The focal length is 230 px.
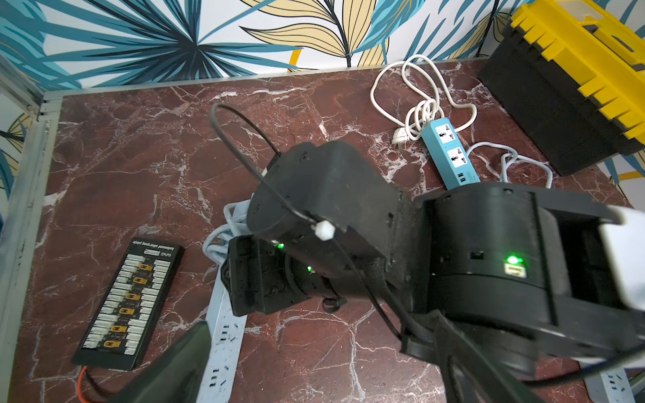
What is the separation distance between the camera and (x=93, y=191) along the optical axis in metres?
0.357

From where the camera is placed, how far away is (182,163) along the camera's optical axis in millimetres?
398

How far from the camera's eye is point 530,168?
0.517 m

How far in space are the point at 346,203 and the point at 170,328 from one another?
13.00 inches

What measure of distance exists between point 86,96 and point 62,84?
6.6 cm

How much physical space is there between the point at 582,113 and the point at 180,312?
78.2 centimetres

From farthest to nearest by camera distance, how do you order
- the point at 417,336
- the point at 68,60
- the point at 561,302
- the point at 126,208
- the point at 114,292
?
1. the point at 68,60
2. the point at 126,208
3. the point at 114,292
4. the point at 417,336
5. the point at 561,302

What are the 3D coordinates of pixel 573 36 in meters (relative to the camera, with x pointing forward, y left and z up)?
(0.441, -0.493, 0.302)

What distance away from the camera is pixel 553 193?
0.120m

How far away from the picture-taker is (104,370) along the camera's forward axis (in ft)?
0.882

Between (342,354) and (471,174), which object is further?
(471,174)

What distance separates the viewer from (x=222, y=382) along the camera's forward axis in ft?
0.853

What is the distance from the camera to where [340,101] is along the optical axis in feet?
1.698

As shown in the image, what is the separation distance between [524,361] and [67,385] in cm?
43.8

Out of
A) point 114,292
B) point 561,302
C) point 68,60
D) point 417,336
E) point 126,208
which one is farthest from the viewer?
point 68,60

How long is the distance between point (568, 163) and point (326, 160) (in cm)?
66.9

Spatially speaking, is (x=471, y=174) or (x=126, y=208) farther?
(x=471, y=174)

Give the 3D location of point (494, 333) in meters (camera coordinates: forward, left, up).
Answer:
(0.099, -0.075, -0.055)

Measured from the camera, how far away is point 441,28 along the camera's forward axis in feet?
1.944

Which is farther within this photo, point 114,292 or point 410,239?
point 114,292

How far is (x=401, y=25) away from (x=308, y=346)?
0.675 m

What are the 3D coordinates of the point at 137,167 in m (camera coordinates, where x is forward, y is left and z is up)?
(0.384, 0.315, 0.052)

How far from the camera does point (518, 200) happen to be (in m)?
0.120
